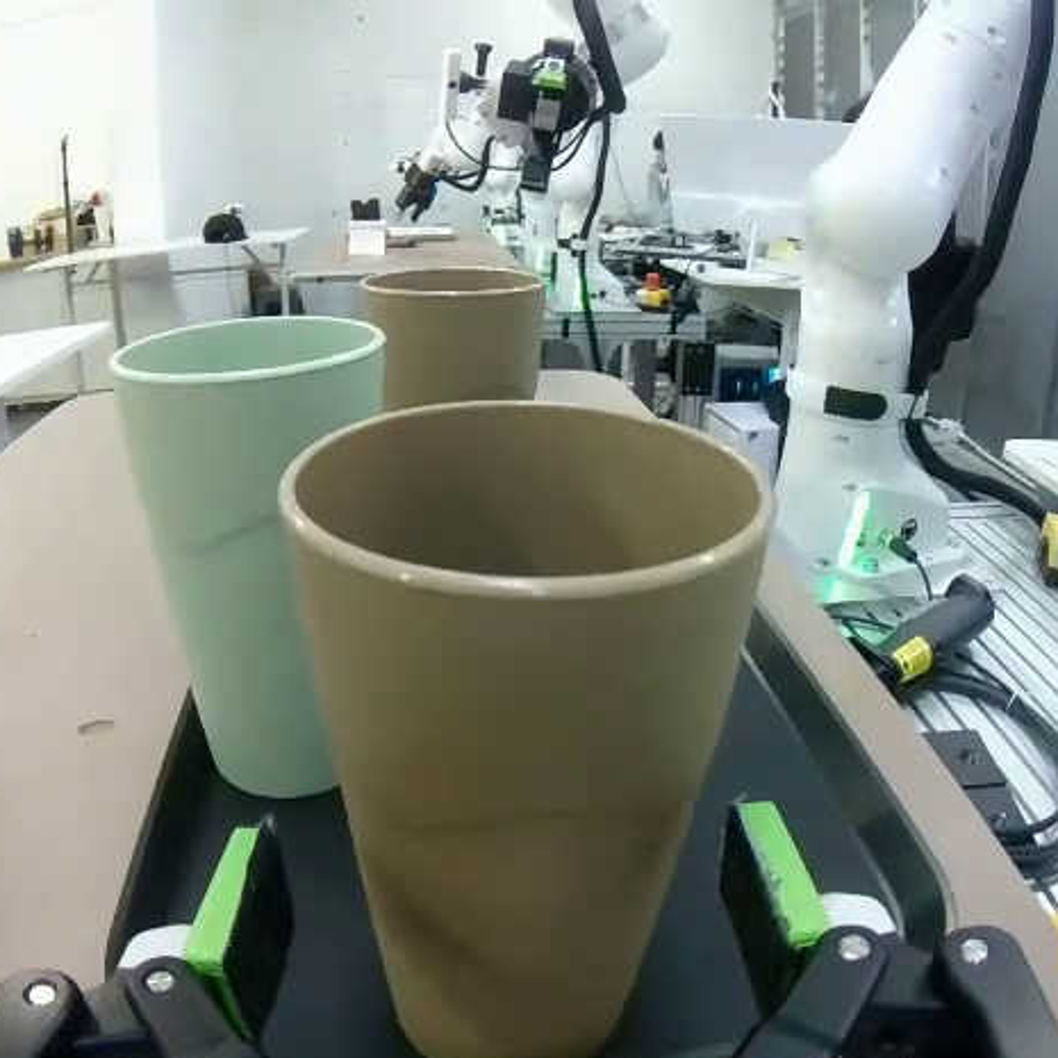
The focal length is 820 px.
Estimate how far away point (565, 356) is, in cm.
214.6
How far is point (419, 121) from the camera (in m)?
4.801
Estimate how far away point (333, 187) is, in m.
4.930
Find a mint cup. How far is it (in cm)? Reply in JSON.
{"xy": [249, 583], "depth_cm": 23.7}
